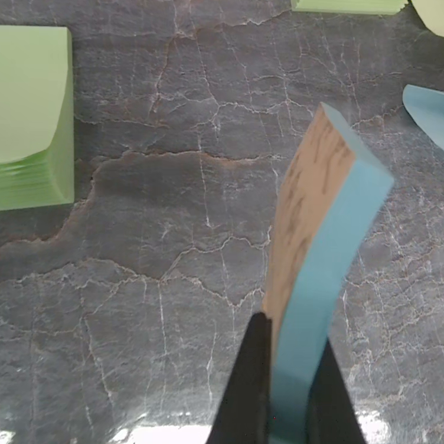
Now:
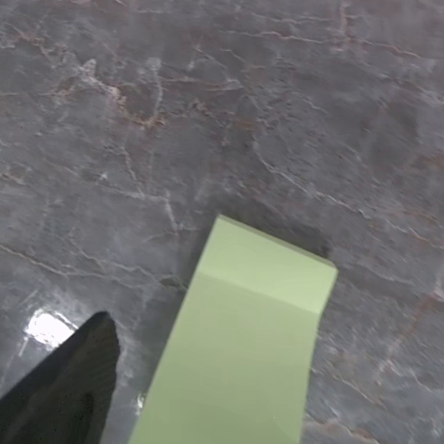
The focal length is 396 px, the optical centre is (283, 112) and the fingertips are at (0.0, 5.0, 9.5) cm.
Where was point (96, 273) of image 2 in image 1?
out of view
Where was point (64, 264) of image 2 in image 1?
out of view
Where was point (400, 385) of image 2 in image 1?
[174, 107]
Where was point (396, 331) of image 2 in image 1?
[154, 70]
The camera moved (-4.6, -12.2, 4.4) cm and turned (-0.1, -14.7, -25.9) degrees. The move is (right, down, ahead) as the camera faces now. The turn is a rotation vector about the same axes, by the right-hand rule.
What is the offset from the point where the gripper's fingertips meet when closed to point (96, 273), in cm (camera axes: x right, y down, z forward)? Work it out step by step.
Match in image 1: out of view, so can't triangulate
Depth by eye ≈ 14.9 cm
Right of the camera ≈ -7.1 cm
Down from the camera ≈ 5.7 cm
Offset = (right, down, depth) - fingertips = (-7.1, 5.7, 14.9) - (0.0, 5.0, 9.5) = (-7.1, 0.7, 5.4) cm
Would closing now pinch that exact spot? no
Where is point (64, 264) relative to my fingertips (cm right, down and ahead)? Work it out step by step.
Match in image 1: out of view, so can't triangulate
Depth by eye ≈ 14.8 cm
Right of the camera ≈ -8.2 cm
Down from the camera ≈ 5.3 cm
Offset = (right, down, depth) - fingertips = (-8.2, 5.3, 14.8) - (0.0, 5.0, 9.5) = (-8.2, 0.3, 5.3) cm
Would closing now pinch that exact spot? no
